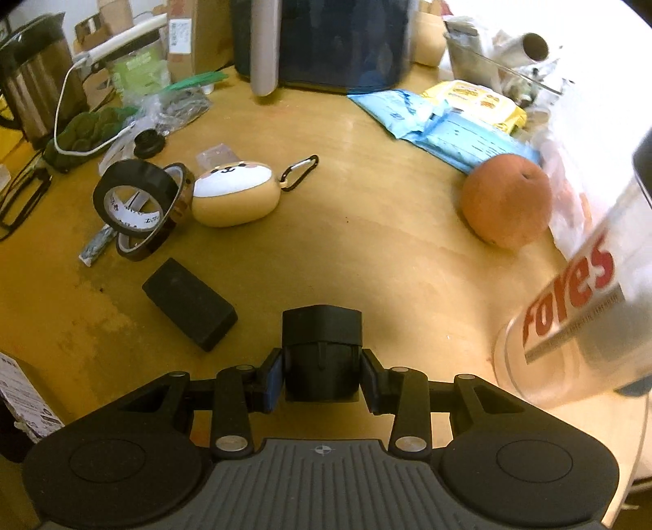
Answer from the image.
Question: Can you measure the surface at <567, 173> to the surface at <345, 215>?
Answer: 21.8 cm

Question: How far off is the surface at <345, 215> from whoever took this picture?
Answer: 24.1 cm

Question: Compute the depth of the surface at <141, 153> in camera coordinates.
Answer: 28.2 cm

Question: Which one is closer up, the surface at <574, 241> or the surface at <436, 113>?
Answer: the surface at <574, 241>

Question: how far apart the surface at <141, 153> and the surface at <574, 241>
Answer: 45.4 cm

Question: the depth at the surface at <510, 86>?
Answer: 27.4 cm

